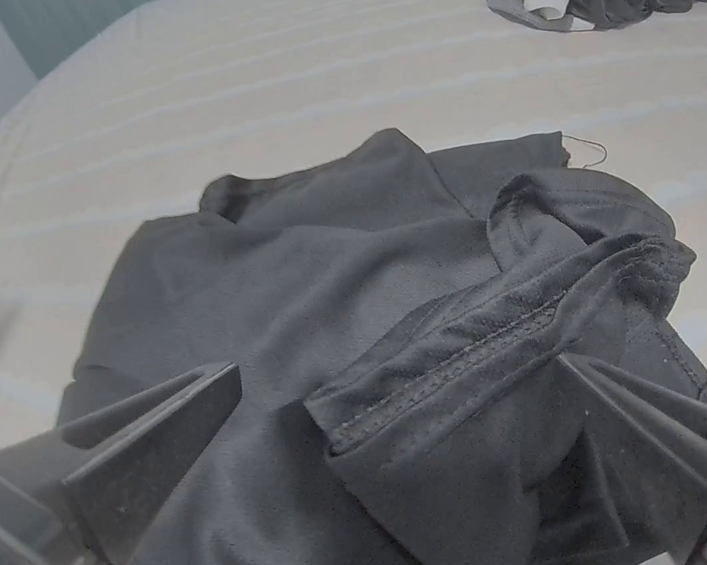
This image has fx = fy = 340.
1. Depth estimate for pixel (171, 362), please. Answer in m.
0.154 meters
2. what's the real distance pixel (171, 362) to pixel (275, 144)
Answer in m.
0.174 meters
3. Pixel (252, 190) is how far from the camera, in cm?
21.2 centimeters
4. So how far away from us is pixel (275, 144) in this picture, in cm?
25.1 centimeters
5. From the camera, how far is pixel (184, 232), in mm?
201 millimeters
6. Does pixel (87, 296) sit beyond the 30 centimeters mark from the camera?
no
